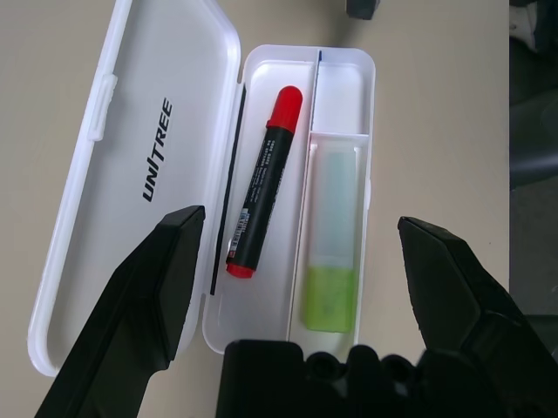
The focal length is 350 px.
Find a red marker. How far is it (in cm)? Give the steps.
Pixel: (263, 194)
Edges: (237, 277), (291, 86)
Size in the image = √((291 − 237)² + (277 − 86)²) = 198 px
True size ≈ 12.5 cm
Distance = focal length × true size / size in the image = 350 × 12.5 / 198 = 22.1 cm
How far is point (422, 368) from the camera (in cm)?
6.1
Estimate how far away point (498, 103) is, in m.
0.215
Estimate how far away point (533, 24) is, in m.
0.905
